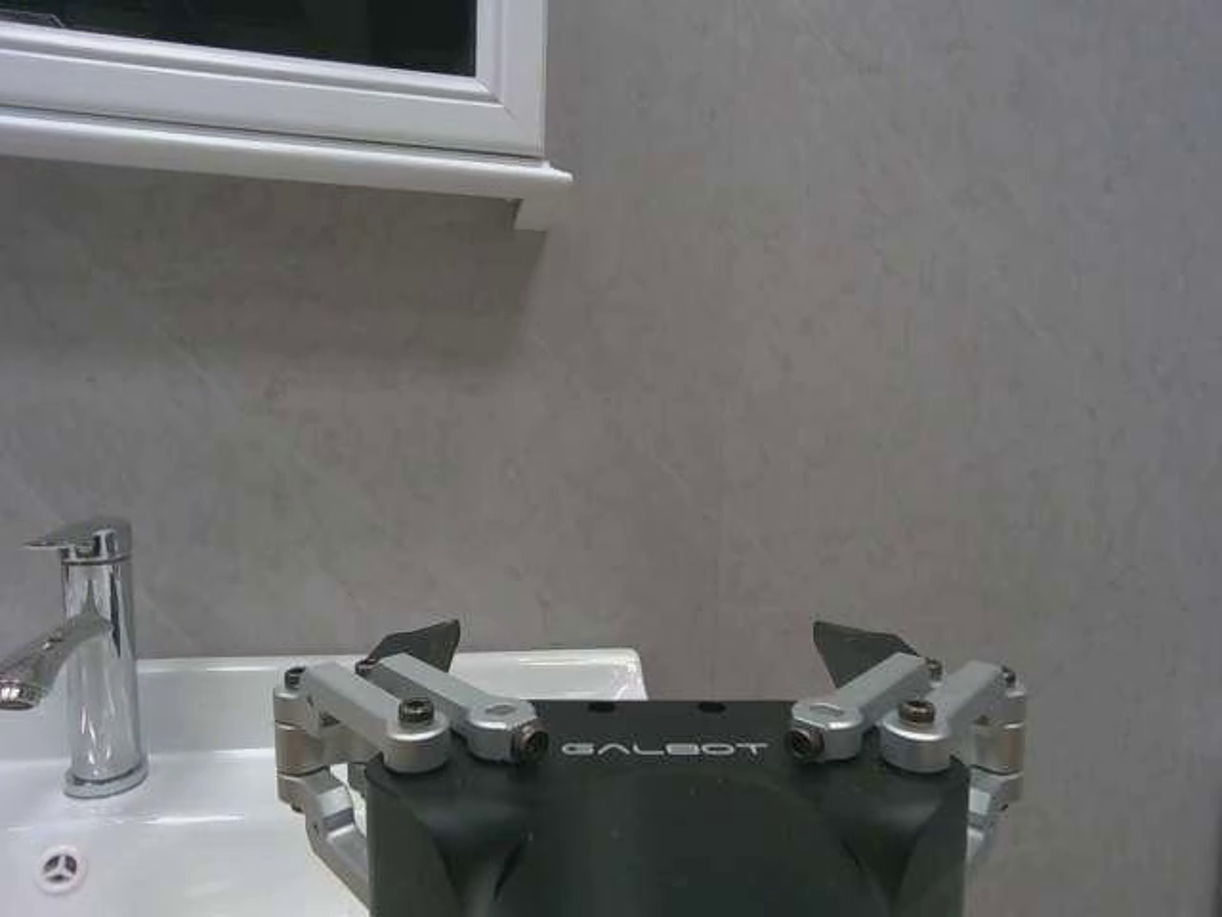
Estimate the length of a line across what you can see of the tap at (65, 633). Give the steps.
Physical size ≈ 19.0 cm
Edges: (59, 530), (77, 797)
Size in the image = √((77 − 59)² + (797 − 530)²) = 268 px
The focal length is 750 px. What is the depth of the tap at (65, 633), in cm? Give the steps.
Depth = focal length × physical size / size in the image = 750 × 19.0 / 268 = 53.2 cm
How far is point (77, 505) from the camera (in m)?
0.581
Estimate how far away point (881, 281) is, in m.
0.707
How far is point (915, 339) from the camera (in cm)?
71.8
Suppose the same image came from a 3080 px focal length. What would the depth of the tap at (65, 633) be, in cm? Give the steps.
Depth = focal length × physical size / size in the image = 3080 × 19.0 / 268 = 218.4 cm
